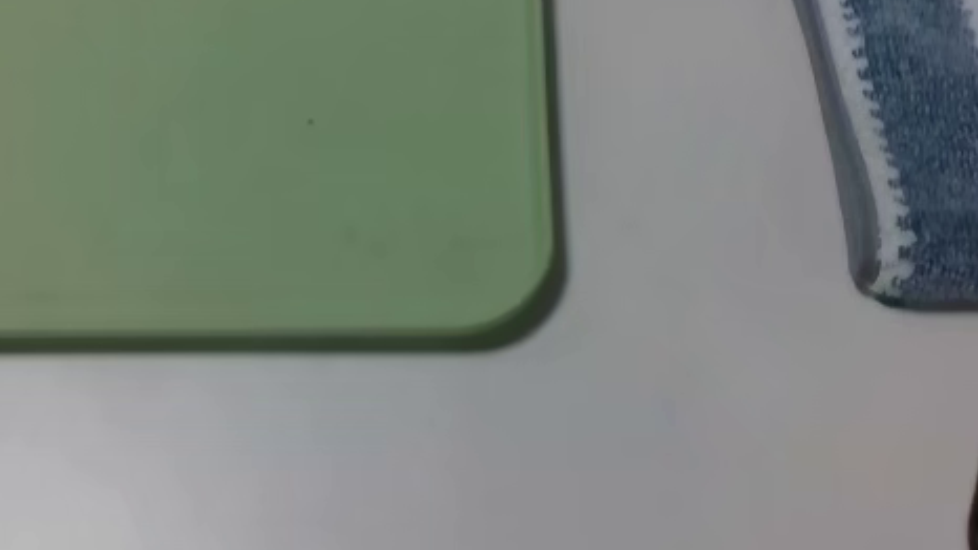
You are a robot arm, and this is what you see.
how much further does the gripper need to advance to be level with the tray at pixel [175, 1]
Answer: Close to 365 millimetres.
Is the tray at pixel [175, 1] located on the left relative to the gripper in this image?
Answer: Yes.
